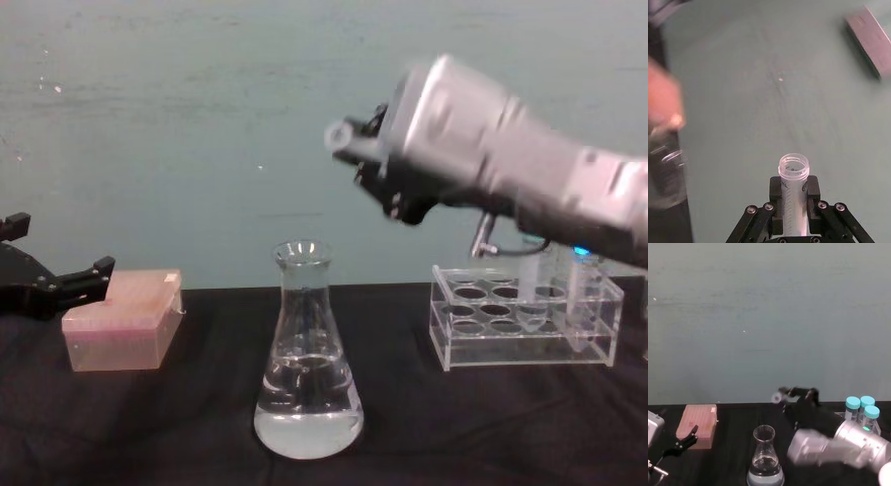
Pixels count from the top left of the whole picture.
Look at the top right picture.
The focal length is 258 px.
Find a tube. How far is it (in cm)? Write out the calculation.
Pixel: (793, 194)
Edge pixels: (782, 194), (806, 194)
Size in pixels = 806 - 782 = 24 px
Physical size: about 1.4 cm
Distance = focal length * physical size / size in pixels = 258 * 1.4 / 24 = 15.0 cm
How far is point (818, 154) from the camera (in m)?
0.76
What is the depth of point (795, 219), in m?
0.15
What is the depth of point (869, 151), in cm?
72.7
